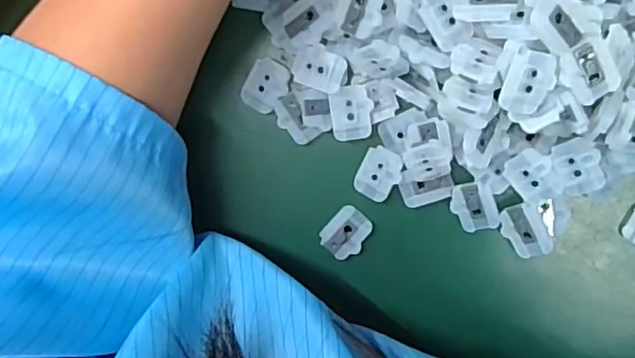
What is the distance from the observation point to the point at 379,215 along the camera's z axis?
0.825ft

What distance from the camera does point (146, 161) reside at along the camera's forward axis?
0.688ft

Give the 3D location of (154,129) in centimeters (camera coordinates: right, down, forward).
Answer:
(-5.8, -1.8, 21.0)

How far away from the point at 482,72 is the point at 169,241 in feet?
0.433

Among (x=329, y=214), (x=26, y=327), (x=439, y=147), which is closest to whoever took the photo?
(x=26, y=327)

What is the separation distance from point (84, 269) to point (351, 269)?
10.7cm

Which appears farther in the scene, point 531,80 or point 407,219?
point 407,219

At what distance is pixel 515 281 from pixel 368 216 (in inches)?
2.77

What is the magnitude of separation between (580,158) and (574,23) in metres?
0.054

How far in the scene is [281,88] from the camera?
0.808ft

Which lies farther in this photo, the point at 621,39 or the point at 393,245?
the point at 393,245

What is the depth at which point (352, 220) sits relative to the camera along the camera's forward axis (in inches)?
9.87

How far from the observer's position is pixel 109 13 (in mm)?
189

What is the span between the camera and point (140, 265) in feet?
0.761

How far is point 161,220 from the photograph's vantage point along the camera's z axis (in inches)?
8.68

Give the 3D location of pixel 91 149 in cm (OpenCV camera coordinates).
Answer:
(-7.5, -1.0, 19.6)

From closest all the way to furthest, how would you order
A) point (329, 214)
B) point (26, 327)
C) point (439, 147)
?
point (26, 327) < point (439, 147) < point (329, 214)

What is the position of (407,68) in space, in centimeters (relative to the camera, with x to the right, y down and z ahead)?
(3.5, -4.3, 23.0)

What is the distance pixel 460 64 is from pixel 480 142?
0.109ft

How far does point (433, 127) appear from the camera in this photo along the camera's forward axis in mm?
226

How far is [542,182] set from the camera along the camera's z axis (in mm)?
227

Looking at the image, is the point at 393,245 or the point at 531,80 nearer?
the point at 531,80

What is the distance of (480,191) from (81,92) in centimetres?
15.3
